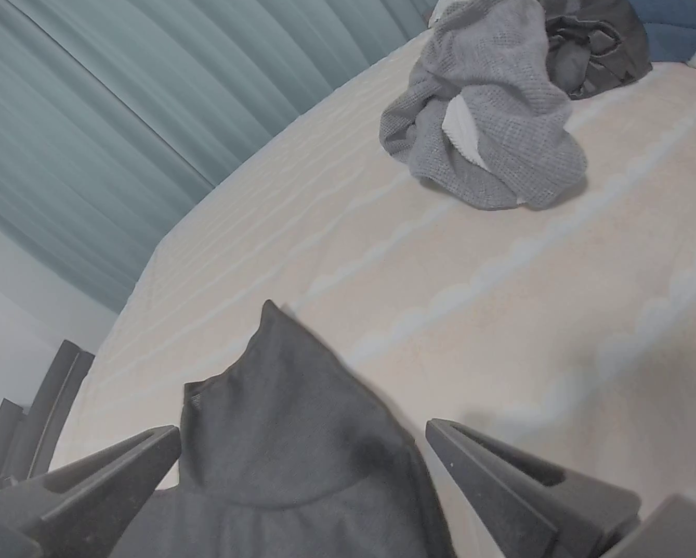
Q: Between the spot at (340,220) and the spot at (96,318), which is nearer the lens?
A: The spot at (340,220)
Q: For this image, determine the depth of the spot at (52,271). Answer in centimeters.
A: 131.4 centimetres
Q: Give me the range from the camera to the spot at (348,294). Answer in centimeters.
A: 21.4 centimetres
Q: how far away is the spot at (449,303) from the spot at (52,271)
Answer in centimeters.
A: 259.5 centimetres
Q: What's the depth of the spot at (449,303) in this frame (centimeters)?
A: 16.4 centimetres
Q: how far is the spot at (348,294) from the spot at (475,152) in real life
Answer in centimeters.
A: 14.4 centimetres
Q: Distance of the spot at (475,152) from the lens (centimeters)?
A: 18.6 centimetres
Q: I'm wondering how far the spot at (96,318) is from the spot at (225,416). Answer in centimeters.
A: 247.2 centimetres
